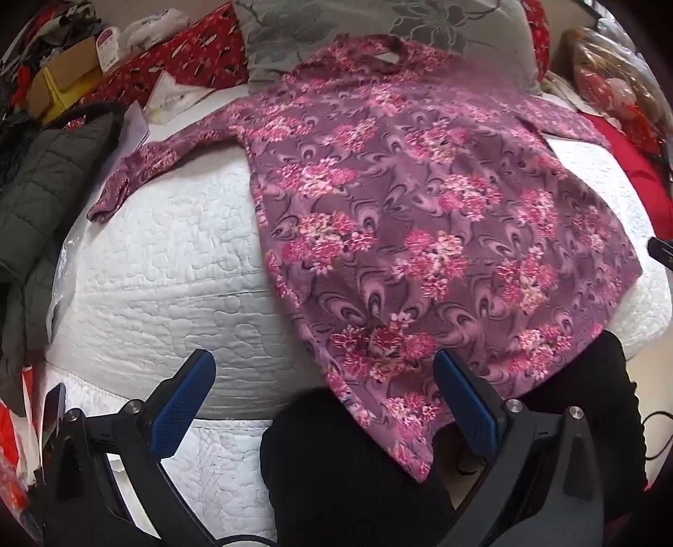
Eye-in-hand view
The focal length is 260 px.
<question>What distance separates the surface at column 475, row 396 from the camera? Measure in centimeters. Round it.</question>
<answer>It's 7 centimeters away.</answer>
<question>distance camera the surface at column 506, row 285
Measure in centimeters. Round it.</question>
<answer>Roughly 15 centimeters.</answer>
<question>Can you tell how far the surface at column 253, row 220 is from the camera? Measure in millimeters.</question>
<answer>206 millimeters.</answer>
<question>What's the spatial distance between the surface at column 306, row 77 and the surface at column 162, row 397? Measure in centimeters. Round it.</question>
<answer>It's about 38 centimeters.</answer>
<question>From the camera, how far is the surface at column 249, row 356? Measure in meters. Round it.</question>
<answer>Its depth is about 0.20 meters.</answer>
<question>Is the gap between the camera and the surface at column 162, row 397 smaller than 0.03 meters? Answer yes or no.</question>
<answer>No.</answer>
